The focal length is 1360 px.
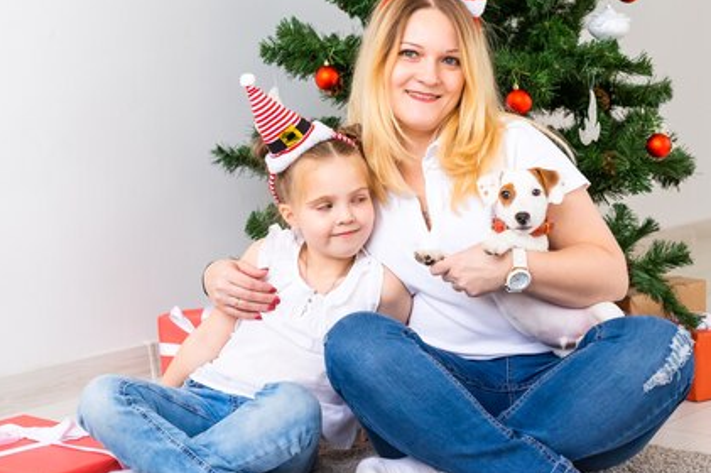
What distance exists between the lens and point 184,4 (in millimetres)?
2589

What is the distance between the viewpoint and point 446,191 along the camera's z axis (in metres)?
1.83

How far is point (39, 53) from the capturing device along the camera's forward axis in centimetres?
236

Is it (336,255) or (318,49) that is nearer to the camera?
(336,255)

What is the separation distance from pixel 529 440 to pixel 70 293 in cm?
109

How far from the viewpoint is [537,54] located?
222 cm

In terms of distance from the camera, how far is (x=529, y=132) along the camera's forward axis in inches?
72.3

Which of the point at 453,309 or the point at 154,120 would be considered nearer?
the point at 453,309

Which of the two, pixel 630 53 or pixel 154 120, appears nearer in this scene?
pixel 154 120

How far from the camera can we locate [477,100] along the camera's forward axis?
1834 millimetres

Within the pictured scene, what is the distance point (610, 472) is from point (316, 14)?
1308 mm

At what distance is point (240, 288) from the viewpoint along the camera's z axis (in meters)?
1.87

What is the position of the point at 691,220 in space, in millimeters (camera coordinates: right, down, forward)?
(1025, -49, 4161)

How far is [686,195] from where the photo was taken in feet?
13.5

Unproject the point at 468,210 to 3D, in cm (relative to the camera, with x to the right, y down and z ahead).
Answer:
(15, -3, 180)

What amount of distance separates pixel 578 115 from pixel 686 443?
590mm

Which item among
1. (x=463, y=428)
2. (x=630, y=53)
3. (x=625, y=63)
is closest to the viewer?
(x=463, y=428)

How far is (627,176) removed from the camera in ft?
7.32

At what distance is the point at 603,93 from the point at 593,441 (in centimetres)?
83

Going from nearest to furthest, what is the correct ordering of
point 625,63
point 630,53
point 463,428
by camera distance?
point 463,428
point 625,63
point 630,53

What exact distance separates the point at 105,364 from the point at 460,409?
1.03 meters

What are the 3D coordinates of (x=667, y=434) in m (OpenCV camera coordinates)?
(0.48, 0.30, 2.10)

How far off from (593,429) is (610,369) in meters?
0.08
